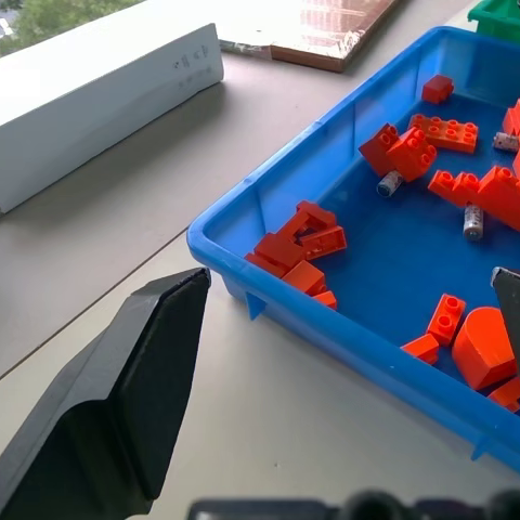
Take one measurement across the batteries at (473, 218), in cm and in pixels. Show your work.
True span ~ 2.5 cm
Edges: (472, 241), (474, 206)
Span in the image = sqrt((474 - 472)**2 + (241 - 206)**2) = 35 px
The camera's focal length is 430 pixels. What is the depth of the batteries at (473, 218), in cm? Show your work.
Distance from the camera = focal length * true span / span in the image = 430 * 2.5 / 35 = 30.7 cm
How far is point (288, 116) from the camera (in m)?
0.401
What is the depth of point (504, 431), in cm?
16.0
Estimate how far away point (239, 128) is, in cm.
39.1
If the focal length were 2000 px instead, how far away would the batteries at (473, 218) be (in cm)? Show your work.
Distance from the camera = focal length * true span / span in the image = 2000 * 2.5 / 35 = 142.9 cm
